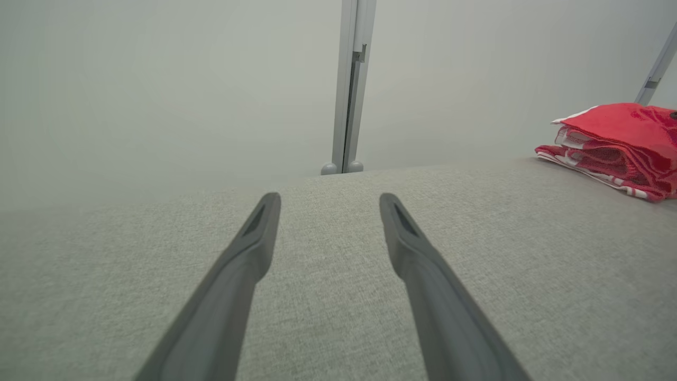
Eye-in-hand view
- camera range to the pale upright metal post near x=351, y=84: 57.5 cm.
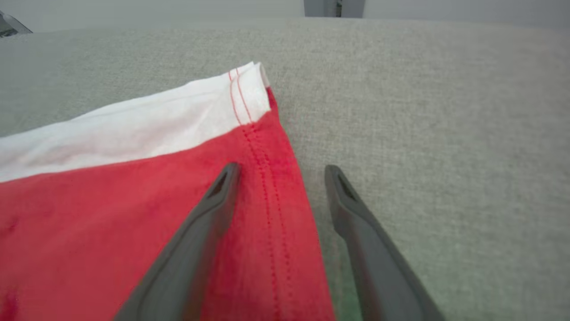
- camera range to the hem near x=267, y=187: 9.8 cm.
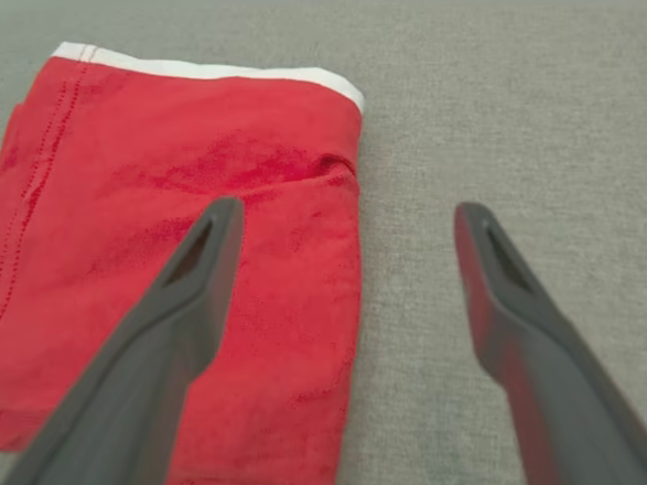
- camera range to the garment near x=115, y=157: 21.3 cm.
